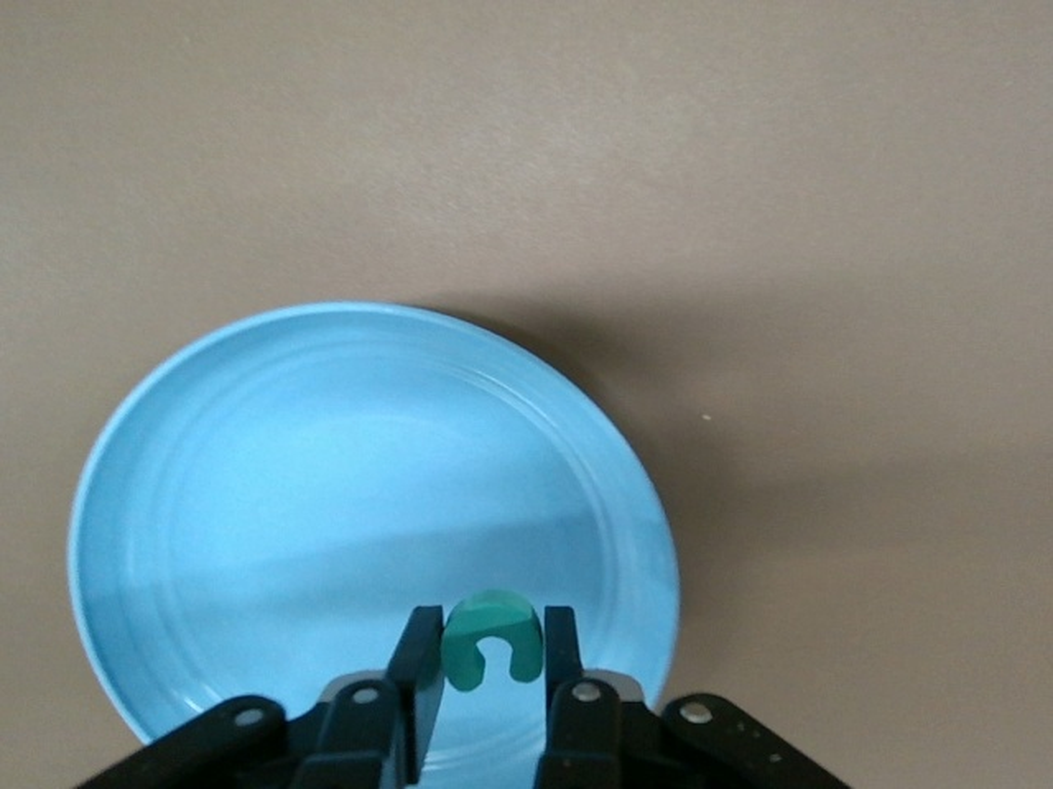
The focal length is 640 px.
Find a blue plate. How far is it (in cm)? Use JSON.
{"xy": [326, 469], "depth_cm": 21.5}
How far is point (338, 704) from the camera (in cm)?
11.4
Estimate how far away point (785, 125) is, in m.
0.192
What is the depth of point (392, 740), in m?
0.105
